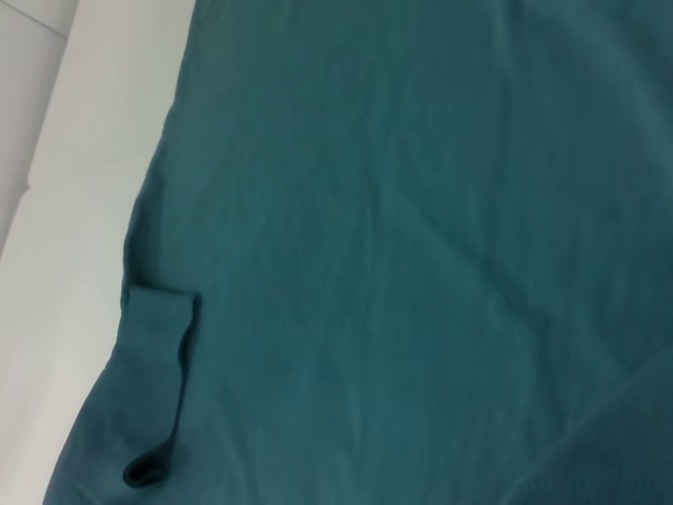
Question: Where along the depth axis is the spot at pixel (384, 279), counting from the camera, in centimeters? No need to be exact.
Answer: Roughly 37cm.

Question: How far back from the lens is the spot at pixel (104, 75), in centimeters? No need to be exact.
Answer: Its depth is about 75cm.

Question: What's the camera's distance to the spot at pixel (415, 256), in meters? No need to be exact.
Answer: Somewhere near 0.36m.

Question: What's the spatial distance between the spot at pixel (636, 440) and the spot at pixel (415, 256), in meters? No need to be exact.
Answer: Somewhere around 0.15m.

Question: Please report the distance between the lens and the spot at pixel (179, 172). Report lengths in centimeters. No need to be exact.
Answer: The depth is 56cm.

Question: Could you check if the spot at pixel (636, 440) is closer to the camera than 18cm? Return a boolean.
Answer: false

